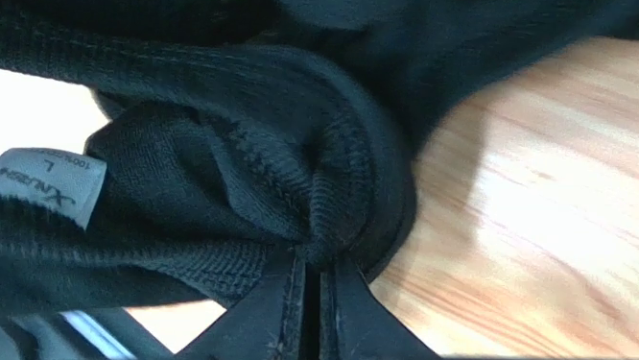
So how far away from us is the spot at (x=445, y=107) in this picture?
0.164 meters

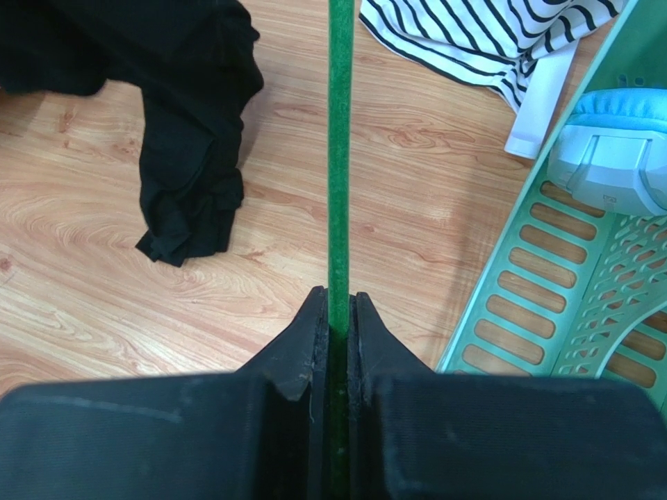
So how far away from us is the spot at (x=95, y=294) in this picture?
0.436 meters

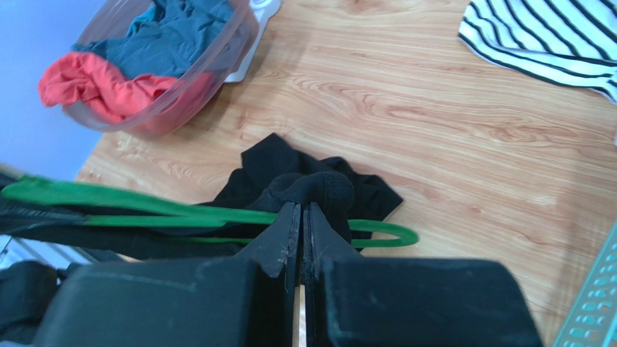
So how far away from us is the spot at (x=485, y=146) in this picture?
0.366 meters

